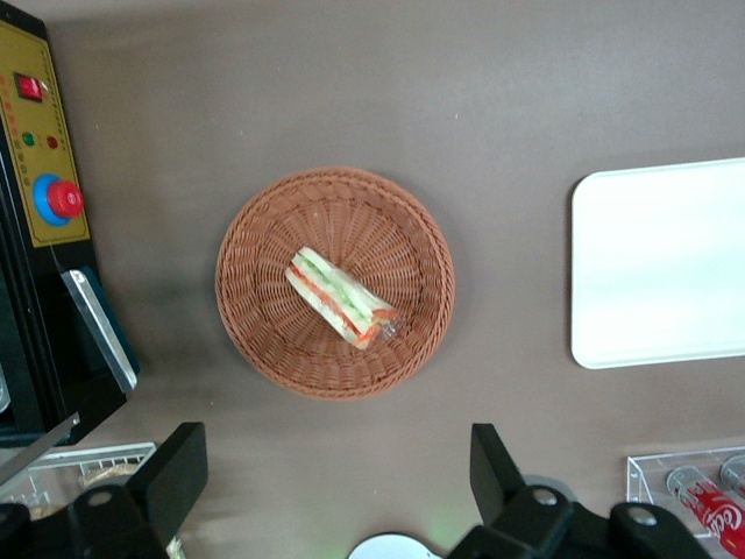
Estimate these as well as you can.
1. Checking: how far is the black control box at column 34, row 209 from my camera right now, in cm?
Estimated at 47.7 centimetres.
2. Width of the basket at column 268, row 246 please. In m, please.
Looks like 0.293 metres.
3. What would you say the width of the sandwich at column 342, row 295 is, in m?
It's about 0.056 metres across.
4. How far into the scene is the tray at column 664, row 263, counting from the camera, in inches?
Looks like 23.4 inches.
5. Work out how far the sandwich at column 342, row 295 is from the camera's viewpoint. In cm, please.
Around 51.3 centimetres.
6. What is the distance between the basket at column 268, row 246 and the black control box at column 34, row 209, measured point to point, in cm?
approx 25.0 centimetres
